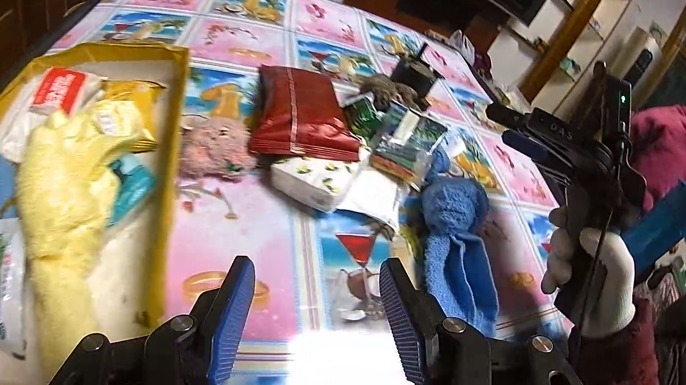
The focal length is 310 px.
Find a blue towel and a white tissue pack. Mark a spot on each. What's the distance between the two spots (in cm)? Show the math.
Blue towel: at (457, 234), depth ≈ 23.3 cm
White tissue pack: at (314, 181), depth ≈ 22.0 cm
Offset across the image ≈ 12.2 cm
Depth offset = 23.3 − 22.0 = 1.3 cm
Straight-line distance = √(offset across the image² + depth offset²) = √(12.2² + 1.3²) = 12.3 cm
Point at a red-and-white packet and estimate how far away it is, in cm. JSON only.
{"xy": [58, 90], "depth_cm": 17.9}
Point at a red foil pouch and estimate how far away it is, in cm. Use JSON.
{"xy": [304, 117], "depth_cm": 23.9}
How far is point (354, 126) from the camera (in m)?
0.282
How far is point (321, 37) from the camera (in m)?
0.457
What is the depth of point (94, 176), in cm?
15.1
